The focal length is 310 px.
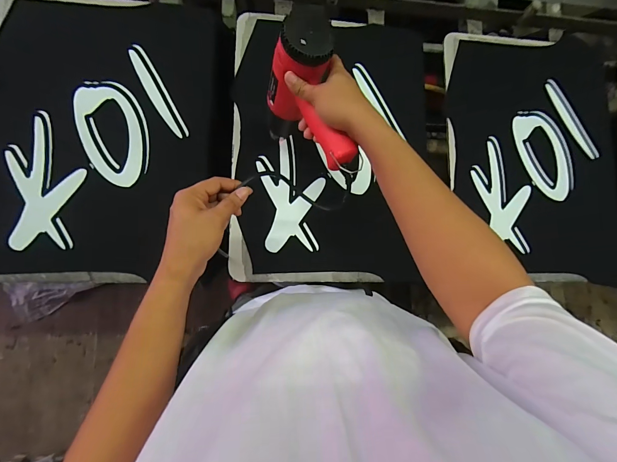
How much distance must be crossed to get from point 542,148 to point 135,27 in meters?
0.894

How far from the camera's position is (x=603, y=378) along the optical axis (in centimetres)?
19.8

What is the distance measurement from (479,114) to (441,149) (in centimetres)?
11.2

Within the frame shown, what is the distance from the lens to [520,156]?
2.241 feet

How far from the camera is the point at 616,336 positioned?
4.934ft

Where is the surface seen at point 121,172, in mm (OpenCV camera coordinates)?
(-349, -109, 579)

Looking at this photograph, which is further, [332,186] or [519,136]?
[519,136]

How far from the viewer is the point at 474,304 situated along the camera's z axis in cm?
29.9

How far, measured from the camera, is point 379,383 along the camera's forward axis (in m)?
0.228

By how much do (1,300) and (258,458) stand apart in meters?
1.513

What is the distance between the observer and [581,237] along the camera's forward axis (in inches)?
30.25

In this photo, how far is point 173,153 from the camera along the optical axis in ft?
1.953

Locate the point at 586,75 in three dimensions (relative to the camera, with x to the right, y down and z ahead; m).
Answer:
(0.666, -0.375, 0.742)

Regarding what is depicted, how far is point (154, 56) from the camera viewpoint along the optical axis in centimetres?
60.6

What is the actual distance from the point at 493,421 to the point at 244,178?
0.529 metres

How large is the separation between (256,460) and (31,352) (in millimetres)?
1503

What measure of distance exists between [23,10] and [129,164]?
351 mm

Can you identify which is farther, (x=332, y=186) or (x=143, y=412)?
(x=332, y=186)

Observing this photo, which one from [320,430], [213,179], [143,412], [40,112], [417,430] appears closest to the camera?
[417,430]

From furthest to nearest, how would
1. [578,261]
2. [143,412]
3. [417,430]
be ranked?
[578,261], [143,412], [417,430]

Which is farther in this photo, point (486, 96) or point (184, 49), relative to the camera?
point (486, 96)

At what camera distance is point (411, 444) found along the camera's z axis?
178mm

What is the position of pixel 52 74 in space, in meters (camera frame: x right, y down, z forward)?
(-0.479, -0.293, 0.579)
